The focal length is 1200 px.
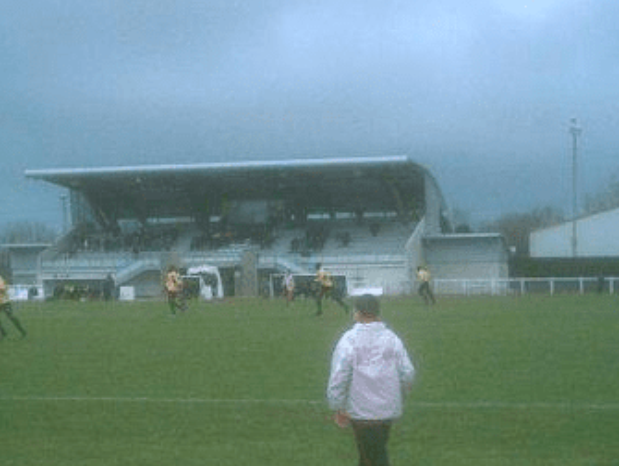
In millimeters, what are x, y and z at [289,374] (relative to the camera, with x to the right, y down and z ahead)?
(-319, 2219, 18756)

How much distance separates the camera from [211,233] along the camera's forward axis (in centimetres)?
7830

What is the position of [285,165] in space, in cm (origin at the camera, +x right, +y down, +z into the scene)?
(-145, -403, 7211)

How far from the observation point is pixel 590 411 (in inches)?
554

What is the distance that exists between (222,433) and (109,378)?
252 inches

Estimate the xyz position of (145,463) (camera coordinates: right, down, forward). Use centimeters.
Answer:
(-154, 215, 1109)

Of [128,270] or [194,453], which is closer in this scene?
[194,453]

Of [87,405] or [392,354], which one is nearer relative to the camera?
[392,354]

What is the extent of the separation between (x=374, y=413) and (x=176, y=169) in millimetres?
65561

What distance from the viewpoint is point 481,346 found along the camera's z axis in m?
23.5

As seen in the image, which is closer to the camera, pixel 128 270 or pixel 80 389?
pixel 80 389

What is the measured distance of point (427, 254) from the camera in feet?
245

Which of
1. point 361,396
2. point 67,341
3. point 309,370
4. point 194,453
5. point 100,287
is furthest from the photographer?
point 100,287

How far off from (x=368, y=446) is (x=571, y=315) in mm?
28280

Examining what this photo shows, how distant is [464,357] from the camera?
2097cm

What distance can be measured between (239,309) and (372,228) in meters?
31.8

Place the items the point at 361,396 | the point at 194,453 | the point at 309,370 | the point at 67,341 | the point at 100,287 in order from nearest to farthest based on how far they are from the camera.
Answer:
the point at 361,396, the point at 194,453, the point at 309,370, the point at 67,341, the point at 100,287

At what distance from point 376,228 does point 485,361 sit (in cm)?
5550

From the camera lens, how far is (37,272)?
73.7 m

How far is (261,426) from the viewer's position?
13317mm

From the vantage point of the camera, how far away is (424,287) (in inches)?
1725

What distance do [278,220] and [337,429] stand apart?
217 ft

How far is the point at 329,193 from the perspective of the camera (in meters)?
77.7
